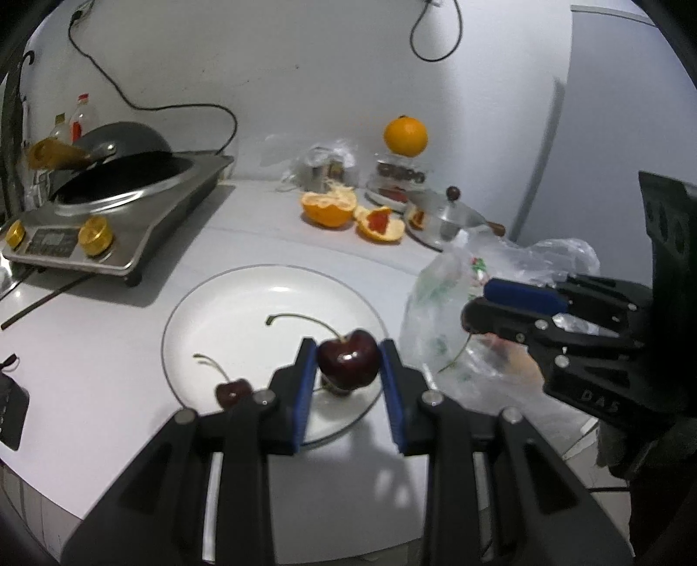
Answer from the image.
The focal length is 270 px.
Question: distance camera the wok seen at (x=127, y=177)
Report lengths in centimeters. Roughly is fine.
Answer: 28

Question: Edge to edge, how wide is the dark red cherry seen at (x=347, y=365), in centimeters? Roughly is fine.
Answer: 3

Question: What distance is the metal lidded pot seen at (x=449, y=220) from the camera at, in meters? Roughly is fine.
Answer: 0.42

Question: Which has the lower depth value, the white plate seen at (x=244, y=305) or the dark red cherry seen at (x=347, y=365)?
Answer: dark red cherry

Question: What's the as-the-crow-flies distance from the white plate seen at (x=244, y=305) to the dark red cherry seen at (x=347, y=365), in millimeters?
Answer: 170

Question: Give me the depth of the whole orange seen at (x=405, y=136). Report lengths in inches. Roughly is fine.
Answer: 19

